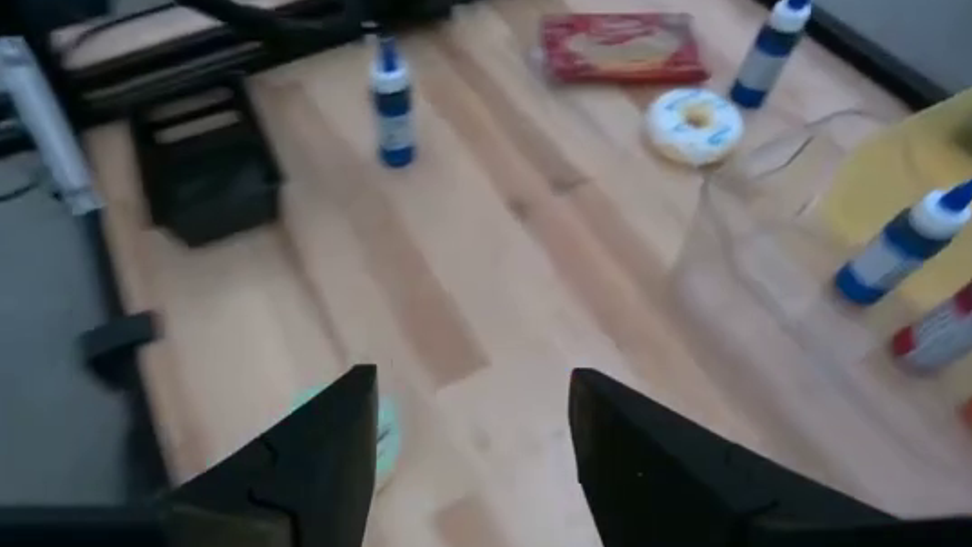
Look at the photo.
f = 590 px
Input: Determine the lateral and vertical displacement of the end effector required to align it with the small blue-capped bottle at column 390, row 69 in the gripper's own frame.
Output: Left: 37 mm / up: 57 mm.
Input: What's the forward offset of the small blue-capped bottle at column 390, row 69 from the fingertips along the tool axis?
Output: 411 mm.
